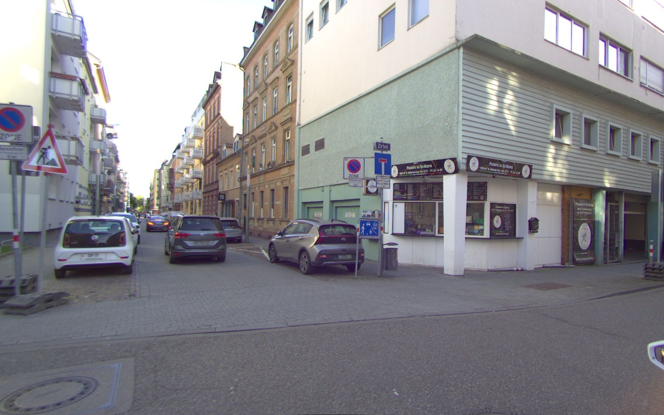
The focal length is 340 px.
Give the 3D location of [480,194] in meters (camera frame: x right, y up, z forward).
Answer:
(4.73, 0.47, 11.01)

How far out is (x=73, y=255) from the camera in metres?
8.09

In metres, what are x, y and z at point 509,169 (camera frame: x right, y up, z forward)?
(5.47, 1.20, 10.66)

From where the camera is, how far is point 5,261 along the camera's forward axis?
10219mm

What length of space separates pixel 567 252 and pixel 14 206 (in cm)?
2238

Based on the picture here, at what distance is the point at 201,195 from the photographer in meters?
45.7

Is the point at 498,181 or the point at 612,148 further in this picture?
the point at 612,148

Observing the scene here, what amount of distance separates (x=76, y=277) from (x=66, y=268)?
422 mm

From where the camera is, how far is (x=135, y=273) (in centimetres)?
887

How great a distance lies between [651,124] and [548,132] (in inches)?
342

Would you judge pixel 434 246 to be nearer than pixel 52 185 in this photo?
Yes

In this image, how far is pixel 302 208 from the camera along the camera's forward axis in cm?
1868

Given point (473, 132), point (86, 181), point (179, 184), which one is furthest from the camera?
point (179, 184)

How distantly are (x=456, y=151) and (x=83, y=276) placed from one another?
10102 millimetres

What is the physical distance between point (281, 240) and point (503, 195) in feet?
24.5

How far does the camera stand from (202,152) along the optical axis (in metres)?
45.9

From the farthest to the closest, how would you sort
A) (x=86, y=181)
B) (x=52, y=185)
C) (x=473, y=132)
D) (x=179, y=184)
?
(x=179, y=184) → (x=86, y=181) → (x=52, y=185) → (x=473, y=132)

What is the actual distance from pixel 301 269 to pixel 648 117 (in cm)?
1757

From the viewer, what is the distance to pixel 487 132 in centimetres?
1019

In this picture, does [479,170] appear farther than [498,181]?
No

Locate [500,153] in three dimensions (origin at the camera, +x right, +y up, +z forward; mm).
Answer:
(5064, 1670, 10409)

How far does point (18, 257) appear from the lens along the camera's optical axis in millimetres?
11302

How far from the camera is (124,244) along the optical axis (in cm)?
871
